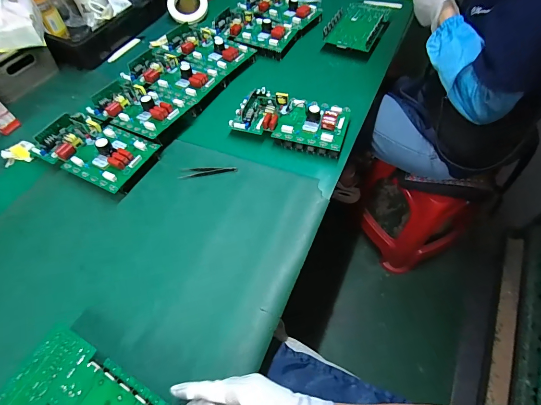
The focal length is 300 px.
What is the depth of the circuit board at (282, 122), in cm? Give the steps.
Edge pixels: (236, 109), (345, 135)
Actual span parallel to the image plane ~ 22.8 cm
Span in the image = sqrt((345 - 236)**2 + (135 - 109)**2) = 112 px
Depth = focal length * actual span / span in the image = 300 * 22.8 / 112 = 61.1 cm
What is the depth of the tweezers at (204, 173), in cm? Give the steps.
Edge pixels: (180, 176), (237, 170)
Actual span parallel to the image plane ~ 10.9 cm
Span in the image = sqrt((237 - 180)**2 + (176 - 170)**2) = 57 px
Depth = focal length * actual span / span in the image = 300 * 10.9 / 57 = 57.4 cm
